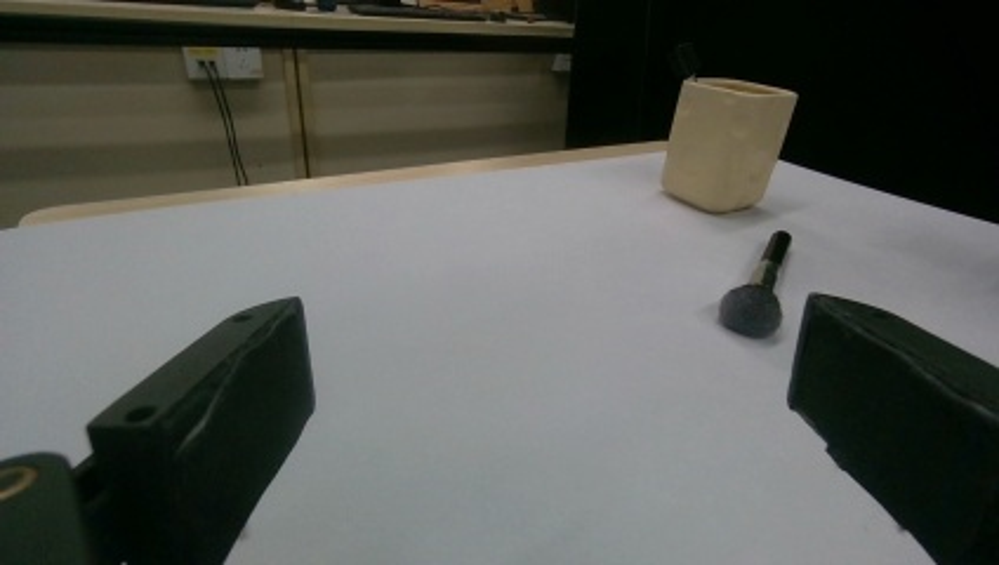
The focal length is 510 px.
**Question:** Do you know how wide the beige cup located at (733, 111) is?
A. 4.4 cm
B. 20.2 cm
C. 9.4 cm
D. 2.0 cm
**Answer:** C. 9.4 cm

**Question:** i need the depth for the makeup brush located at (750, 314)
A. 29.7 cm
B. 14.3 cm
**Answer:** A. 29.7 cm

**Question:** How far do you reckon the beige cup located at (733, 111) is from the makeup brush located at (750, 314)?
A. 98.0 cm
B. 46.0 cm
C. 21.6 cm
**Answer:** C. 21.6 cm

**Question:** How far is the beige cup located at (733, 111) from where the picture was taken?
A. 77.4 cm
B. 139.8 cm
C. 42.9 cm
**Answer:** C. 42.9 cm

